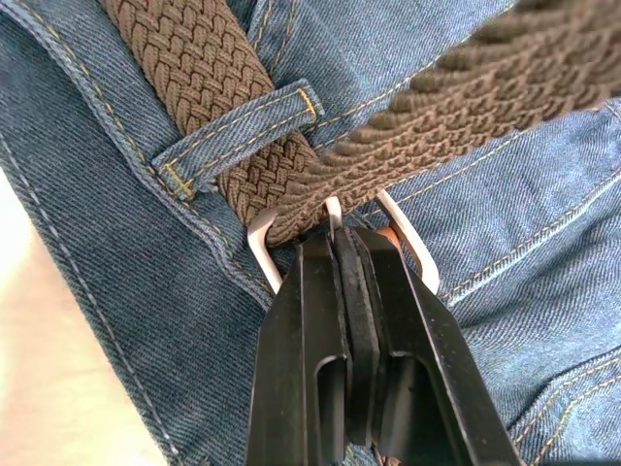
Depth estimate for the spot at pixel (593, 265), please. No need to be exact. Tell me briefly.
136 millimetres from the camera.
how far apart the buckle at (262, 243) and the braided belt at (193, 57)
No need to be exact. Tell me briefly.
The distance is about 51 millimetres.
Let me check the distance from the spot at pixel (204, 216) to the spot at pixel (593, 265). No need to be exact. Tell me briefly.
It's about 135 millimetres.
Quick one: depth of the buckle at (262, 243)? No need to be exact. Tell me briefly.
I'd estimate 96 millimetres.
What is the Euclidean distance between the spot at pixel (356, 382) and the spot at pixel (471, 192)? No need to be exact. Tell me briefly.
Straight line: 95 millimetres.
What is the depth value of the braided belt at (193, 57)? No need to be exact. Tell me briefly.
Its depth is about 98 millimetres.
